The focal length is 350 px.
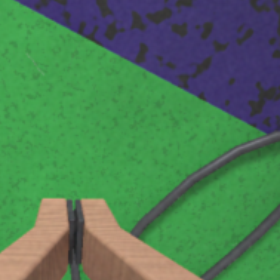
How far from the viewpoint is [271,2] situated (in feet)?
0.563

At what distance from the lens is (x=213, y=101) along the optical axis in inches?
6.94

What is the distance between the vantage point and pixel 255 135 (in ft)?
0.604

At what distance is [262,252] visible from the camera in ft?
0.661
